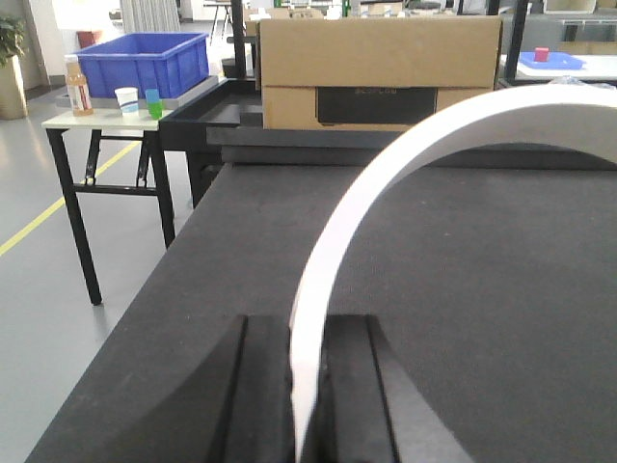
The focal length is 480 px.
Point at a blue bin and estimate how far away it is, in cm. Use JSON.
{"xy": [168, 62], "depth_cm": 156.0}
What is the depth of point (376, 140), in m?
0.97
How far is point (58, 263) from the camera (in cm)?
220.8
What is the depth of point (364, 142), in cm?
97.7
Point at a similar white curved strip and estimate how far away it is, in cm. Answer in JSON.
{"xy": [564, 116], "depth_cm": 12.2}
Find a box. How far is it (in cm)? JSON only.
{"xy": [352, 72], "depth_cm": 94.9}
